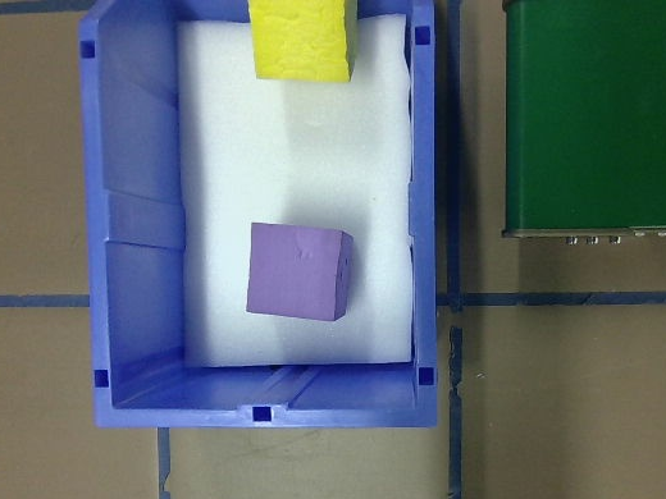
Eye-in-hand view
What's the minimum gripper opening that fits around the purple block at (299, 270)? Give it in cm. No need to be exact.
about 7 centimeters
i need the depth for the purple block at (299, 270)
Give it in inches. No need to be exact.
about 15 inches
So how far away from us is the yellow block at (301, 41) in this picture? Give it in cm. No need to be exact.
about 37 centimeters
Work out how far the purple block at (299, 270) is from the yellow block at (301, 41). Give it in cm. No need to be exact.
about 14 centimeters
